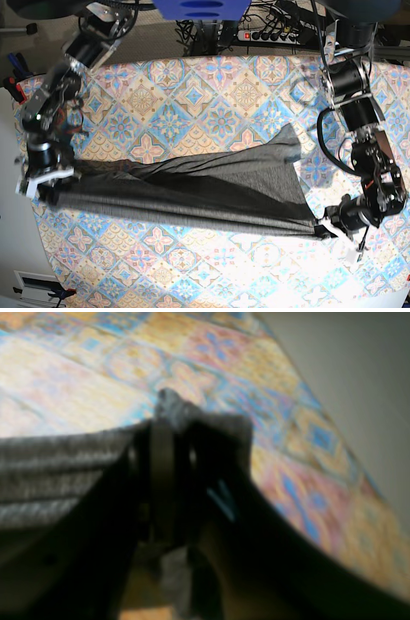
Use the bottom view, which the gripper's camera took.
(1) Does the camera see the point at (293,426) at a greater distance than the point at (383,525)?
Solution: yes
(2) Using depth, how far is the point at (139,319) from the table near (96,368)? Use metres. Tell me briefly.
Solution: Approximately 0.125 m.
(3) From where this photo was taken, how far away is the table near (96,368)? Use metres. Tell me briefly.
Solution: About 0.405 m from the camera.
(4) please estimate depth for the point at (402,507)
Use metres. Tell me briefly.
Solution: It's 0.314 m away.
